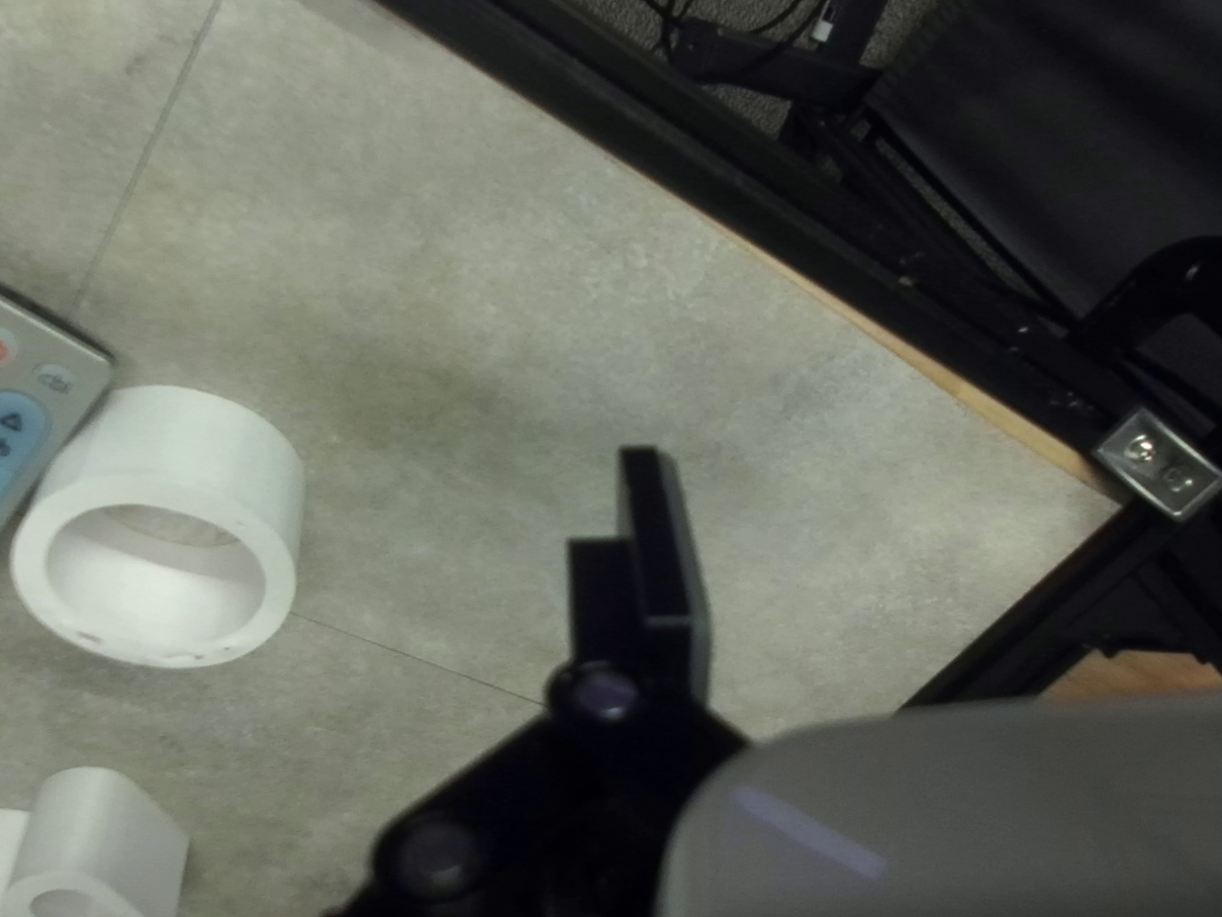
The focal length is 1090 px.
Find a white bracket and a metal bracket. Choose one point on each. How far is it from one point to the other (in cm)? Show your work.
White bracket: pixel (53, 877), depth ≈ 32.5 cm
Metal bracket: pixel (1144, 448), depth ≈ 32.1 cm
Gap across the image ≈ 34.8 cm
Depth gap = 32.5 - 32.1 = 0.4 cm
Straight-line distance = √(gap across the image² + depth gap²) = √(34.8² + 0.4²) = 34.8 cm
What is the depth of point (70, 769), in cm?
35.4
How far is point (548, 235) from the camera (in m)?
0.265
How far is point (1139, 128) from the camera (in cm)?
81.2
